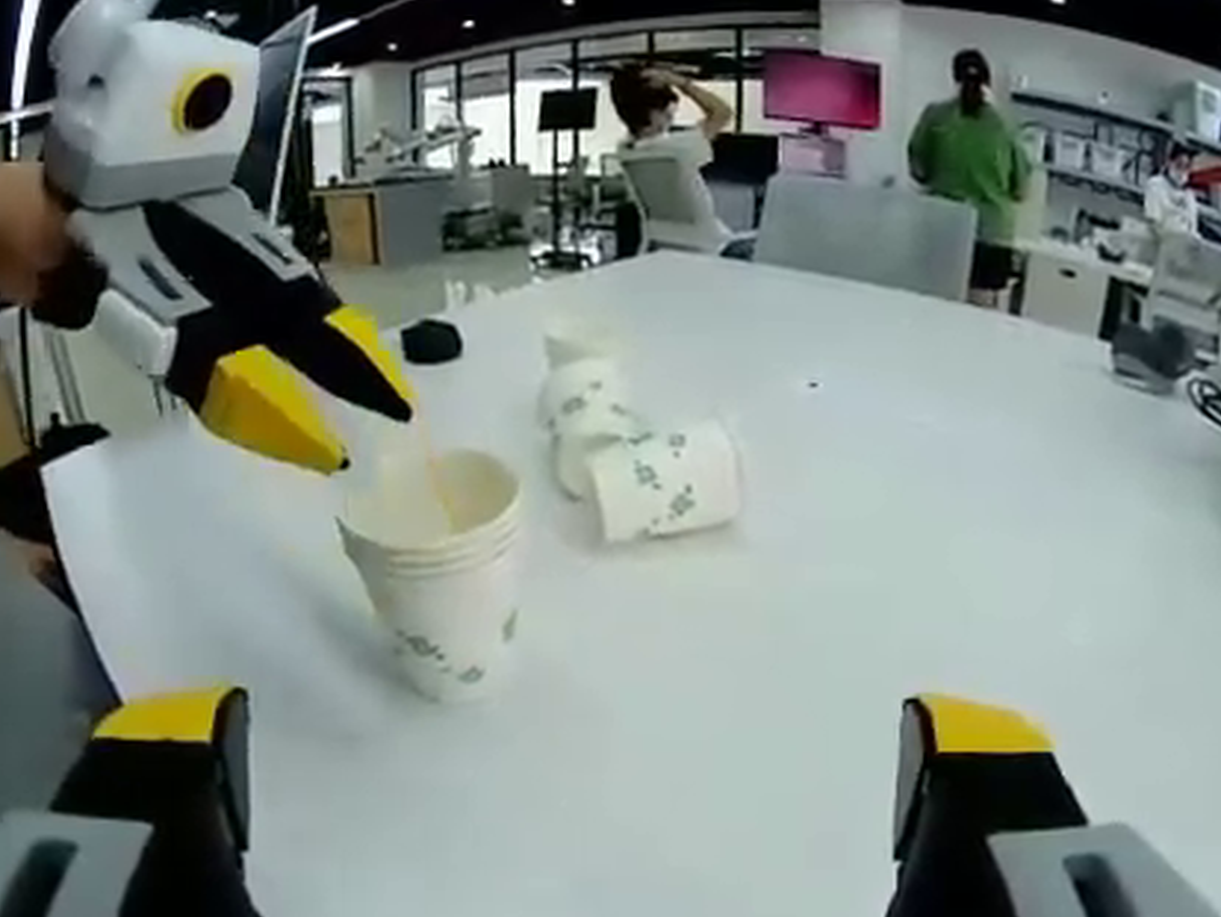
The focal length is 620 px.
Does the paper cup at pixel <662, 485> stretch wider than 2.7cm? Yes
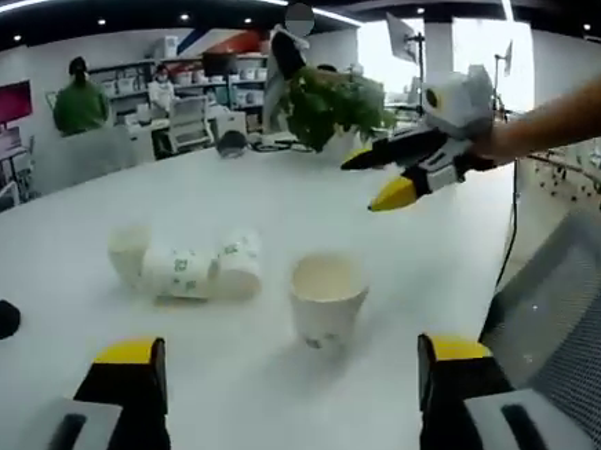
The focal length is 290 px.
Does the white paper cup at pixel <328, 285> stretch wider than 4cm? Yes
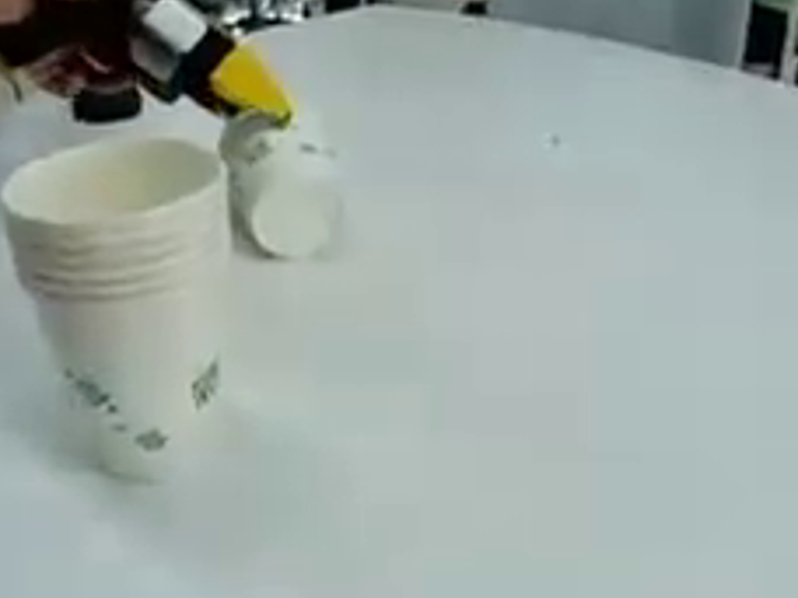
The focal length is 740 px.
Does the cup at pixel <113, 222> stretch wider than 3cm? Yes
